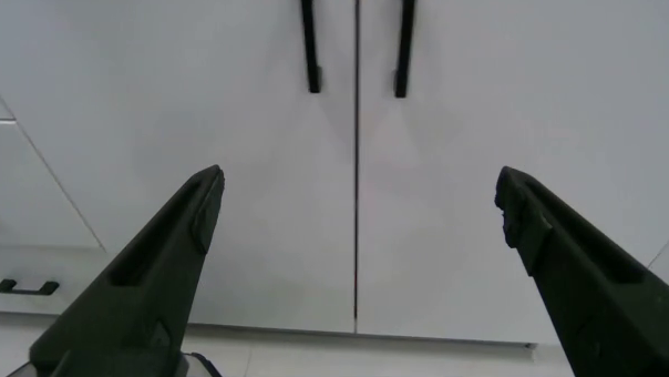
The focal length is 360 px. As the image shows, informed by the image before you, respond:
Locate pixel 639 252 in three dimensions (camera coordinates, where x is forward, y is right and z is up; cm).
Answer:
(44.0, 37.6, -7.9)

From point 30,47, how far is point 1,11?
0.104 ft

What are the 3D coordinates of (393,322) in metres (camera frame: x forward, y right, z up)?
(0.596, 0.097, -0.221)

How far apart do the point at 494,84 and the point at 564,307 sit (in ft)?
0.90

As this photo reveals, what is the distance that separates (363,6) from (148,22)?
0.19 meters

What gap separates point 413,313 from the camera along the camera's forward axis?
0.57 m

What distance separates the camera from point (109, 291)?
0.07 m

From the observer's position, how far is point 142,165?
1.403 ft

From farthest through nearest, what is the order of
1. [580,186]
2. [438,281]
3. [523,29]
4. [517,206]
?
1. [438,281]
2. [580,186]
3. [523,29]
4. [517,206]

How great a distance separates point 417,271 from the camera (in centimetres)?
49.9

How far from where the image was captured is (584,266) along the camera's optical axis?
80mm

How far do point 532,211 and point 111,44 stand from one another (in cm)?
37.3

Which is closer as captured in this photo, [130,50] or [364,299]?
[130,50]

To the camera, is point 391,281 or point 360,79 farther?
point 391,281

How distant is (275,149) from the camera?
15.23 inches

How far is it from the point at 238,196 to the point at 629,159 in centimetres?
42.0

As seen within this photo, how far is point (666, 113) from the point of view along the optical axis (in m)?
0.32

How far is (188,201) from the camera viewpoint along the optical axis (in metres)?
0.10

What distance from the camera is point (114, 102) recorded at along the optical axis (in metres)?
0.37

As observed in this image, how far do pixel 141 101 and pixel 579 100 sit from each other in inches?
16.52

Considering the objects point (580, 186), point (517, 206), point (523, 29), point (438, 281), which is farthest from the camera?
point (438, 281)

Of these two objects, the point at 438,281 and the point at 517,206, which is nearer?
the point at 517,206

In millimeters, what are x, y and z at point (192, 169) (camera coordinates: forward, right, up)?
(420, -165, 22)
